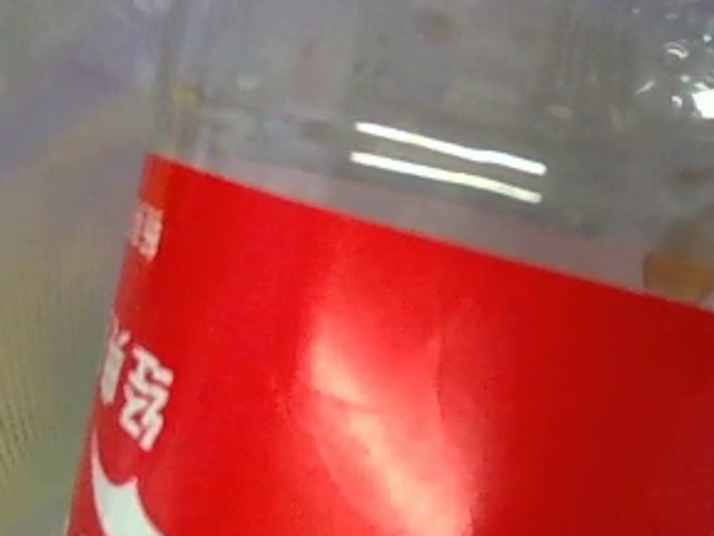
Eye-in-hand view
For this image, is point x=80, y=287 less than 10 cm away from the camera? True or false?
False
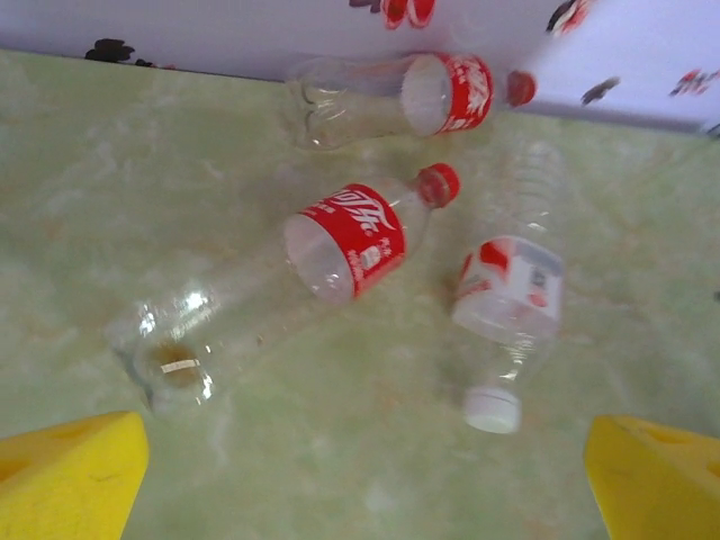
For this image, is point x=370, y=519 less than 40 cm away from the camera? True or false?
True
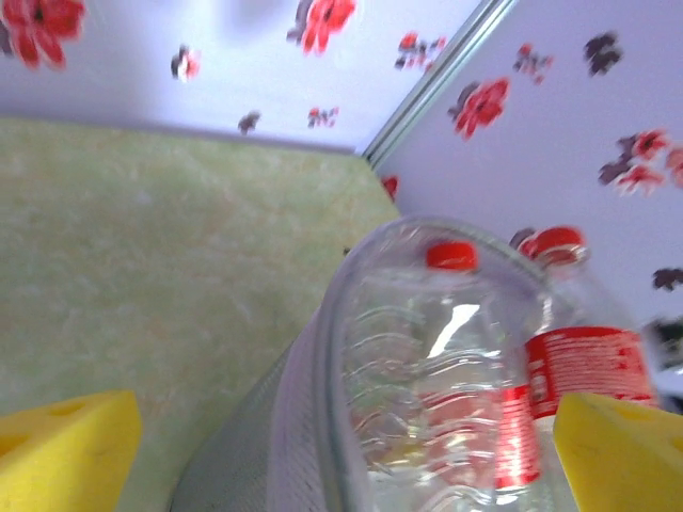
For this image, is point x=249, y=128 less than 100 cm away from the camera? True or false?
True
